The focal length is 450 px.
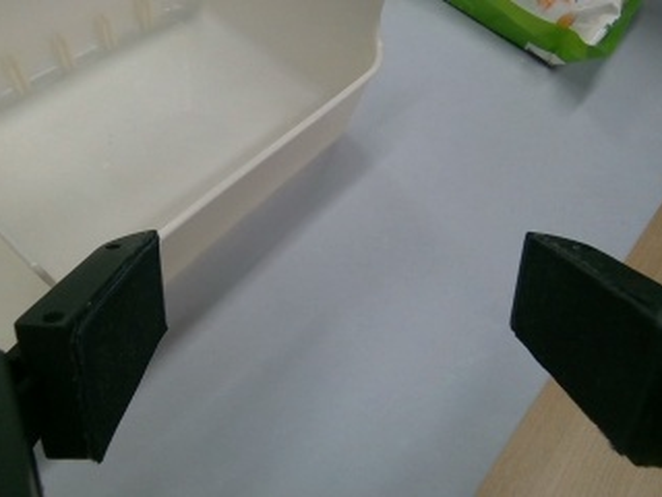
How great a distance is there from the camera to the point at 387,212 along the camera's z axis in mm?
221

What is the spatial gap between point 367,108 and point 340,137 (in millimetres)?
28

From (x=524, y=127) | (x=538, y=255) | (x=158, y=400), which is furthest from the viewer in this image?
(x=524, y=127)

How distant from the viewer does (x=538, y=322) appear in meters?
0.10

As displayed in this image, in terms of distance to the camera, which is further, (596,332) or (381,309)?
(381,309)

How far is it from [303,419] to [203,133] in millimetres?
141

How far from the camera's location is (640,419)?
0.07 metres

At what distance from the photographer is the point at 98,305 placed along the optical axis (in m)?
0.07

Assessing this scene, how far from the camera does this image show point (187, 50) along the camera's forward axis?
242 millimetres

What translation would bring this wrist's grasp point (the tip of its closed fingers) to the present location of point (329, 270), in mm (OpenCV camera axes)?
(-1, 2, 86)

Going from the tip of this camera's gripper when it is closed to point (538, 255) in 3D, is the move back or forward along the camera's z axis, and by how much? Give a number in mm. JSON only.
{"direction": "back", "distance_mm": 18}

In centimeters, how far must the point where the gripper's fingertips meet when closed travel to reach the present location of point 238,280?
8.5

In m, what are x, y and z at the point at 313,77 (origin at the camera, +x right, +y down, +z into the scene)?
(-0.010, -0.090, 0.237)

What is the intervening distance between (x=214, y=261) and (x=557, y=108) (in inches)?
8.92

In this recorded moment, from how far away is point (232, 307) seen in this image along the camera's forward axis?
18.3cm

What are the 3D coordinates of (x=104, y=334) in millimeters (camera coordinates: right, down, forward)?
(-36, 14, 68)

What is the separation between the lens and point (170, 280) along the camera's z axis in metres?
0.18

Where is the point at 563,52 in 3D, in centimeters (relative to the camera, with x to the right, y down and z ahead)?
(14.3, -12.1, 28.8)

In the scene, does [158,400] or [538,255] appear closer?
[538,255]

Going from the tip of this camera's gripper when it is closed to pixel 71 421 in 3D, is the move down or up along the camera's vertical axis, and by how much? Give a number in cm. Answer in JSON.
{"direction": "down", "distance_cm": 1.8}

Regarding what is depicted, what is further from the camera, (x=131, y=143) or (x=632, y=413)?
(x=131, y=143)

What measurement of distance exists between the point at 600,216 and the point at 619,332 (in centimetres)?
19.9

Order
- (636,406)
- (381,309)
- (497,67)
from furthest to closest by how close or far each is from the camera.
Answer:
(497,67)
(381,309)
(636,406)

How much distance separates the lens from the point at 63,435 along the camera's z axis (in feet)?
0.21

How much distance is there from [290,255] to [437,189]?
0.09 m

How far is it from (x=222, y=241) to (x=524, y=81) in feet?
0.71

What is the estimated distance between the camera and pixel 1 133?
19.6 centimetres
